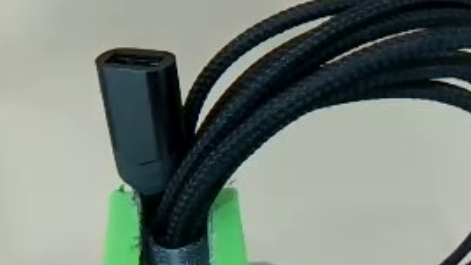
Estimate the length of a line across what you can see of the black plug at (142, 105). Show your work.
Actual size ~ 3.2 cm
Endpoints: (134, 50), (155, 196)
Size in pixels = sqrt((155 - 134)**2 + (196 - 50)**2) = 148 px
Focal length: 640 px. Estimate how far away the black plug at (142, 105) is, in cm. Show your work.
Distance from the camera = focal length * actual size / size in pixels = 640 * 3.2 / 148 = 13.8 cm
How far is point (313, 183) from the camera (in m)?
0.320
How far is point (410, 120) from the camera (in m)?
0.312
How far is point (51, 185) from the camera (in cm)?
32.5
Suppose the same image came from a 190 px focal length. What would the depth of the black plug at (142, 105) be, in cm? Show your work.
Distance from the camera = focal length * actual size / size in pixels = 190 * 3.2 / 148 = 4.1 cm
